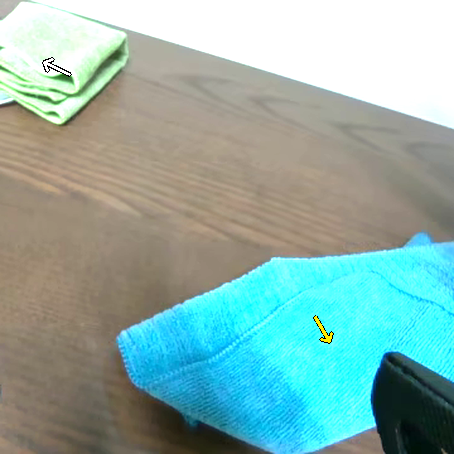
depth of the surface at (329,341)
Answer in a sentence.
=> The image puts the surface at (329,341) at a depth of 241 millimeters.
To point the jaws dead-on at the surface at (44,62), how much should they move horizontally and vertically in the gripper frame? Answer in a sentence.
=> In the wrist camera view, aligning the jaws with the surface at (44,62) takes a move of 129 millimeters left and 44 millimeters up.
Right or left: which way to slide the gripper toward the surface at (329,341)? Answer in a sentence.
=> Relative to the gripper, the surface at (329,341) is on the right.
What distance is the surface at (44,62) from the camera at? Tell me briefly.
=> The surface at (44,62) sits 382 millimeters from the camera.
